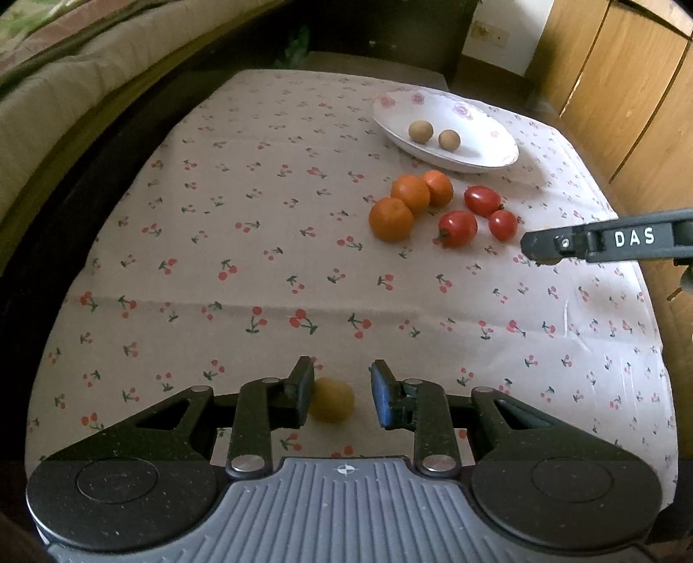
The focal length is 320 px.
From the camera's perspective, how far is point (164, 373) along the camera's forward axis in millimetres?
171

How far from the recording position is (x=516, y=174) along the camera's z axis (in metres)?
0.341

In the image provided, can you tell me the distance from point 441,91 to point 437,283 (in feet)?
1.432

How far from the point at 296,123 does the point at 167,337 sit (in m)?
0.271

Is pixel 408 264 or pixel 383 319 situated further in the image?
pixel 408 264

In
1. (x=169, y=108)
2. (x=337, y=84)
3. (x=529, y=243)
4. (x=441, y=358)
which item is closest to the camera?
(x=529, y=243)

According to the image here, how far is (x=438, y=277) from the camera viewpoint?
24.1 cm

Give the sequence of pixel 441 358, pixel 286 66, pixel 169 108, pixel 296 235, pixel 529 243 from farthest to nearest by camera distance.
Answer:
pixel 286 66 > pixel 169 108 > pixel 296 235 > pixel 441 358 > pixel 529 243

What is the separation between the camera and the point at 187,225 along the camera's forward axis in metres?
0.230

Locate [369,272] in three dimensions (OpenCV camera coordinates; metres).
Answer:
(0.017, -0.014, 0.234)

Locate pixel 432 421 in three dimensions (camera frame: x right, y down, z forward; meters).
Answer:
(0.023, 0.033, 0.077)

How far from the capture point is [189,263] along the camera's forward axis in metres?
0.214

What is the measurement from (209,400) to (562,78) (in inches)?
57.85

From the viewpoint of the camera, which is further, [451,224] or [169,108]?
[169,108]

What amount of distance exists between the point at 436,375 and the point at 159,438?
17.1cm

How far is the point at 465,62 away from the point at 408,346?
1.514 meters

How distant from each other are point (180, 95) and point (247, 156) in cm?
14.7

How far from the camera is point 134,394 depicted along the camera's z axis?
16.0 cm

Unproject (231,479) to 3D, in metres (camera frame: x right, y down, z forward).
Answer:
(-0.024, 0.039, 0.056)

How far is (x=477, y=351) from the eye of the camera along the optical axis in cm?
21.0

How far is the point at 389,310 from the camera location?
219mm

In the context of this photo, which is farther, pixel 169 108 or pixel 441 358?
pixel 169 108

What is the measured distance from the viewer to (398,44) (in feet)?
2.790
